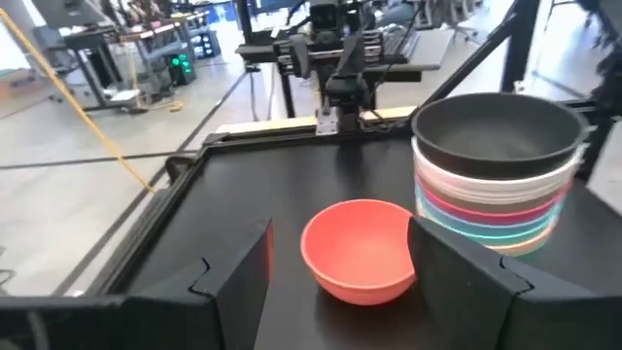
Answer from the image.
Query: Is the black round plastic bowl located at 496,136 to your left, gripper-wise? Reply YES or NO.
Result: NO
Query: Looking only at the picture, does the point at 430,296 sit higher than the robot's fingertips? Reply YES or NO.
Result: NO.
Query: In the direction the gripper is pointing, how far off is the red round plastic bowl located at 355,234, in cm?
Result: 30 cm from the fingertips.
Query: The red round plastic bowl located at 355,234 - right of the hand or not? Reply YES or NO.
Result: YES
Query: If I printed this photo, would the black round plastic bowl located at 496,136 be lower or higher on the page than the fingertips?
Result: The black round plastic bowl located at 496,136 is higher in the photo.
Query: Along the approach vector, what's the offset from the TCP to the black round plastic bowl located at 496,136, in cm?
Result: 27 cm forward.
